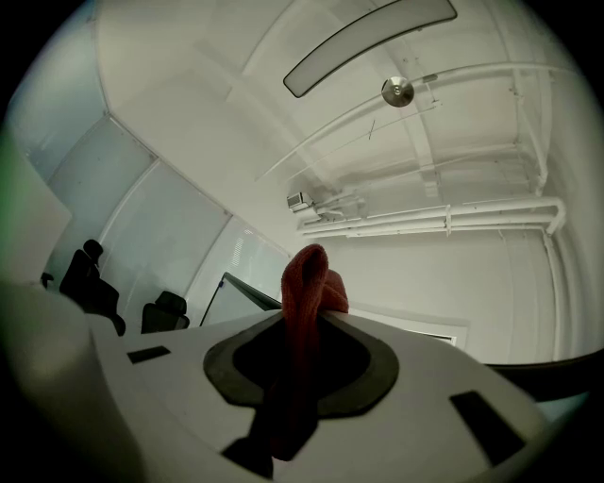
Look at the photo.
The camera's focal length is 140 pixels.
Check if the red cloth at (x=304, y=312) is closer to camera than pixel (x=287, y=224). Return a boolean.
True
